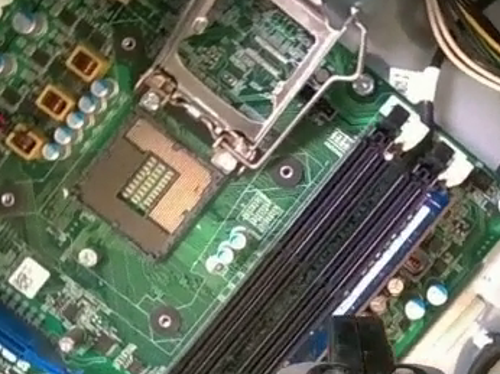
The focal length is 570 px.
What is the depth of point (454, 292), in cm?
22.7
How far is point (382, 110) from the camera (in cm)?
21.5
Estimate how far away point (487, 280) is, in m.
0.230
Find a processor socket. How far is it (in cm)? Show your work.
Location: (148, 178)
Opposite edges: (104, 152), (190, 219)
Apparent size = sqrt((190 - 104)**2 + (219 - 152)**2) = 109 px
Real size ~ 4.0 cm
Distance from the camera = focal length * real size / apparent size = 570 * 4.0 / 109 = 20.9 cm
